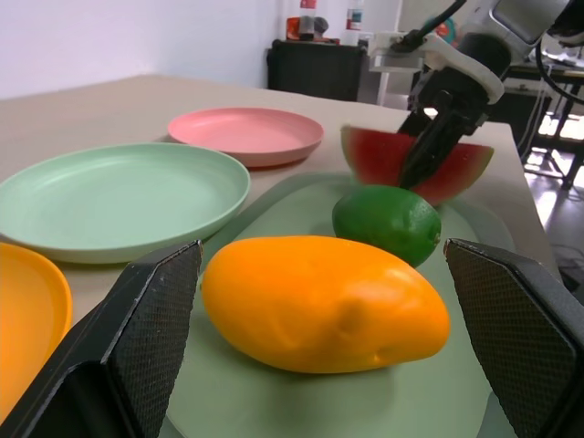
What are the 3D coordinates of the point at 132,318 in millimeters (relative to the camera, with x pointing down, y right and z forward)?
(17, -28, 62)

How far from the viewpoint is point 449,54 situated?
0.863 feet

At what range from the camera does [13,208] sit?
0.282 m

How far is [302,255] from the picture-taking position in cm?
15.8

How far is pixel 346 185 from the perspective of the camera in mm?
353

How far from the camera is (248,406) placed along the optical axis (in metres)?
0.150

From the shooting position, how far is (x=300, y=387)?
15.9 cm

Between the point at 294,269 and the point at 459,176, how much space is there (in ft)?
0.680

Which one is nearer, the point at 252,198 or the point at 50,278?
the point at 50,278

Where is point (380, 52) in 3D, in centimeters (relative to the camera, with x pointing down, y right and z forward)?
(-14.0, 7.2, 29.6)

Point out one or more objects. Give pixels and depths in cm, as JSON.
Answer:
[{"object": "mango", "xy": [320, 307], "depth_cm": 13.9}]

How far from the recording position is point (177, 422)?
0.144 metres

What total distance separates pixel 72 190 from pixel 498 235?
368 mm

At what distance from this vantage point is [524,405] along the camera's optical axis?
67mm

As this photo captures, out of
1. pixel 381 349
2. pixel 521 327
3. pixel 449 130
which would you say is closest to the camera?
pixel 521 327

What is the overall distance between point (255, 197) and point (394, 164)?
12.4 centimetres

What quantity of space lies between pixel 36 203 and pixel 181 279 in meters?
0.288

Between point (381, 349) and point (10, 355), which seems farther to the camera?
point (10, 355)
